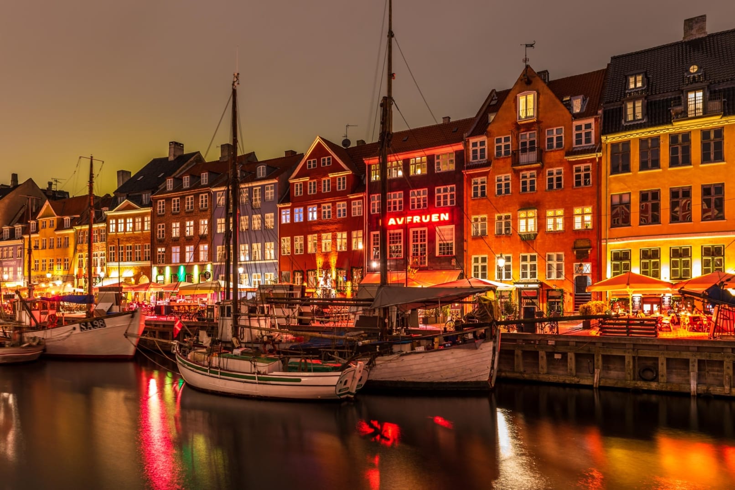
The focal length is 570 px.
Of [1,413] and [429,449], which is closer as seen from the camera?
[429,449]

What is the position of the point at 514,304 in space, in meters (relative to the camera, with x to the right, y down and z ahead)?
(8.35, 3.41, 32.50)

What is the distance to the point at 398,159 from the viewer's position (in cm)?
4425

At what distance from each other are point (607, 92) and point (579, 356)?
1949 cm

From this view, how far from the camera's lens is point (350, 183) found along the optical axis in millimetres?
46781

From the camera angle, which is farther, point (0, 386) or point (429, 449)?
point (0, 386)

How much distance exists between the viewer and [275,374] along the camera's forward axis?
2228 cm

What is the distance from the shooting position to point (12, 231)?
262ft

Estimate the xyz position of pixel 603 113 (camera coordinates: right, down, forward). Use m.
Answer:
(14.49, -8.10, 35.22)

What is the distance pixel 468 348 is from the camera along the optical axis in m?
22.9

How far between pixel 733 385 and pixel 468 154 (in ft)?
75.7

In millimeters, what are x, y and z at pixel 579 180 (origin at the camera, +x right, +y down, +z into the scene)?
(13237, -4052, 35688)

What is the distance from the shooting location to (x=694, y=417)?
19547mm

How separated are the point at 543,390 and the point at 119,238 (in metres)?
55.0

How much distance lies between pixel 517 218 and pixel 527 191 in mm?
1890

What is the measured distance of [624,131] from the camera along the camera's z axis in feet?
111

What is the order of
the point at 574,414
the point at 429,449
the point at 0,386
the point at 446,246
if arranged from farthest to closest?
1. the point at 446,246
2. the point at 0,386
3. the point at 574,414
4. the point at 429,449

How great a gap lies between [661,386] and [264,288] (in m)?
22.5

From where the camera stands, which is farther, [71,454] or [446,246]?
[446,246]

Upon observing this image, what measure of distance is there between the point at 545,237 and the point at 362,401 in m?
19.2

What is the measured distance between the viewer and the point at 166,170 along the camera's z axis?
66062 mm

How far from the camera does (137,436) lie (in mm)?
18734

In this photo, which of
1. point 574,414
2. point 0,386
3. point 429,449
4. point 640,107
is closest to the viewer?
point 429,449
